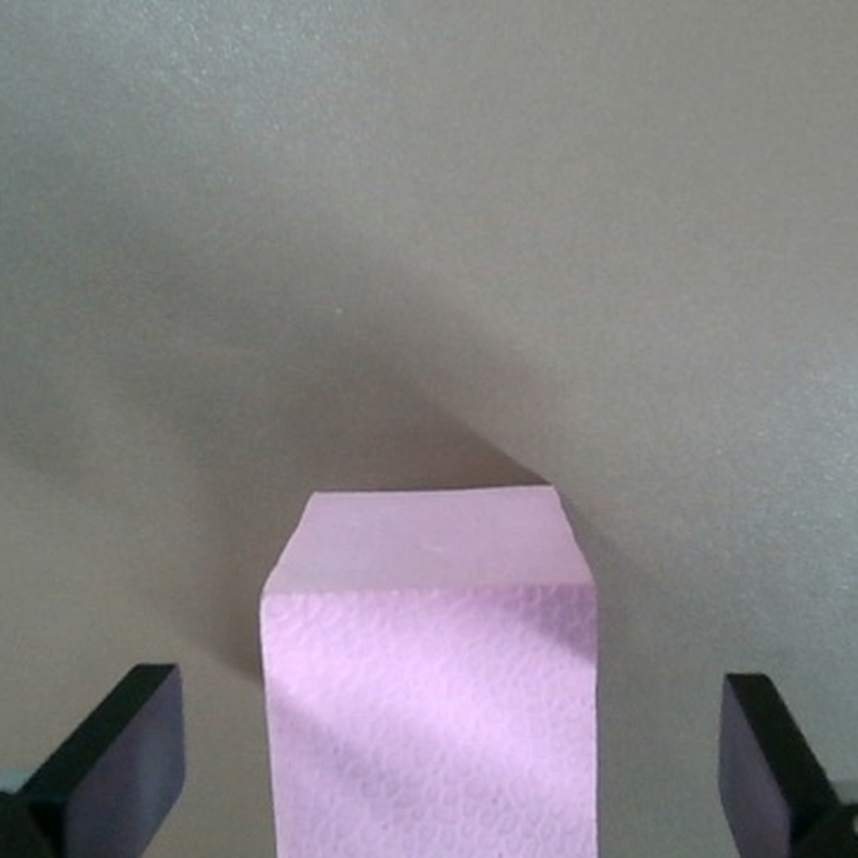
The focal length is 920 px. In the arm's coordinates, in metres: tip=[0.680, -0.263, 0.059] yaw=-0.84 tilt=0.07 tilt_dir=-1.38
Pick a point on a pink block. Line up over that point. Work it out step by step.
Pink block: pixel (436, 729)
Going straight down, the gripper lands at: (453, 718)
Offset right in the image ≈ -0.002 m
Offset up in the image ≈ 0.001 m
Image right, in the arm's axes = (cos(yaw), sin(yaw)) = (cos(-0.84), sin(-0.84)) = (0.667, -0.745)
Image up, in the arm's axes = (-sin(yaw), cos(yaw)) = (0.745, 0.667)
Move = offset right × image right + offset up × image up = -0.002 × (0.667, -0.745) + 0.001 × (0.745, 0.667) = (-0.001, 0.002) m
New position = tip + move = (0.680, -0.263) + (-0.001, 0.002) = (0.679, -0.261) m
Distance to move = √((-0.001)² + 0.002²) = 0.002 m
Lined up already (within 0.02 m)? 0.002 < 0.02, so yes
